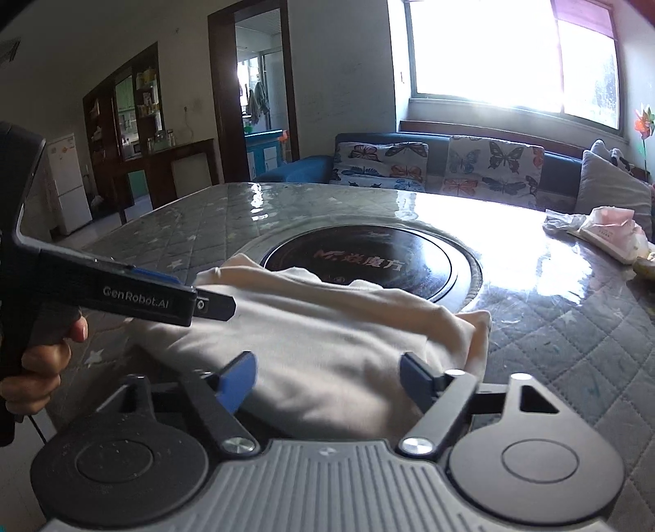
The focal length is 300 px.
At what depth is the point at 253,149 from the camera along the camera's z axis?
10.435 feet

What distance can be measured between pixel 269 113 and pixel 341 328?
4.577 metres

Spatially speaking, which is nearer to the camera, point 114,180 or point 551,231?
point 551,231

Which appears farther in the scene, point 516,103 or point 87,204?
point 87,204

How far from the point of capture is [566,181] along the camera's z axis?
1371mm

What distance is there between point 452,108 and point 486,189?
106.3cm

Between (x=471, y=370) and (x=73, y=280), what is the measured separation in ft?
0.766

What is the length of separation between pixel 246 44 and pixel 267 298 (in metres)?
4.472

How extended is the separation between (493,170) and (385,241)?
1544 mm

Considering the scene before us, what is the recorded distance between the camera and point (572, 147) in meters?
1.601

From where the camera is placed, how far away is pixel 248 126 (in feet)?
11.391

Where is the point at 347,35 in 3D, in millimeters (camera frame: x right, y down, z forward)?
(144, -1767, 1622)

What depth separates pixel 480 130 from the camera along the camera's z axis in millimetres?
1881

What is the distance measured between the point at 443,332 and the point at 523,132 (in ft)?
8.553

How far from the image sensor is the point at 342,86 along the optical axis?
1.857 metres

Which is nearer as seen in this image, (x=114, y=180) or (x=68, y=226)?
(x=114, y=180)

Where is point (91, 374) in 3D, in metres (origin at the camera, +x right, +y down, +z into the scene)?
(-0.217, 0.083, 0.209)

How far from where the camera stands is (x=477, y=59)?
185.6 cm

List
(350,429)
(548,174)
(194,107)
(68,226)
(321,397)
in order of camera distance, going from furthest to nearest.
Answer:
(68,226)
(194,107)
(548,174)
(321,397)
(350,429)

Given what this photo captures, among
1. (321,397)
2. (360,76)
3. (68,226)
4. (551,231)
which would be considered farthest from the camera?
(68,226)

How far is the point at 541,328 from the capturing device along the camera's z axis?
0.749ft

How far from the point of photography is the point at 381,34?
153.9 cm

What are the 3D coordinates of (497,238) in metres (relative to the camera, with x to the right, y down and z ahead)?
(0.254, -0.068, 0.402)
